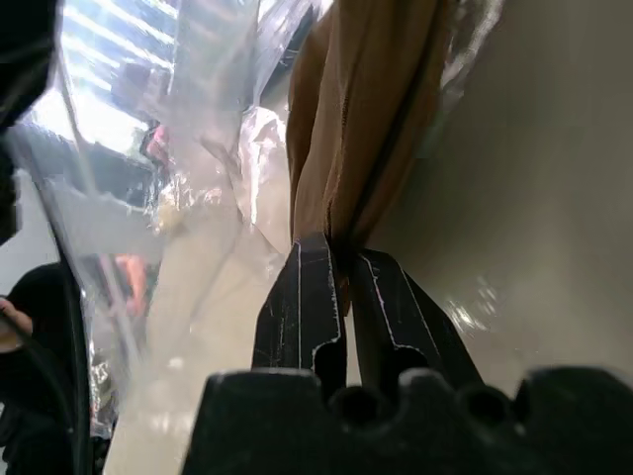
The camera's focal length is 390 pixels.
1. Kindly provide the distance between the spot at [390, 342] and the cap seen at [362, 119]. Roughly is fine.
Approximately 4 centimetres.
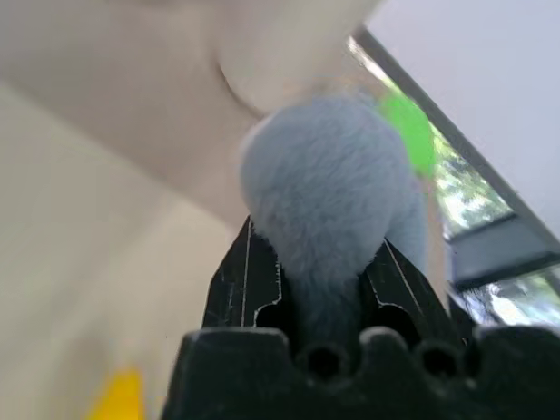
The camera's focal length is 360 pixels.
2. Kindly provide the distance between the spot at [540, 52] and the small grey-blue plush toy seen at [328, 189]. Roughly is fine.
Approximately 59 centimetres.
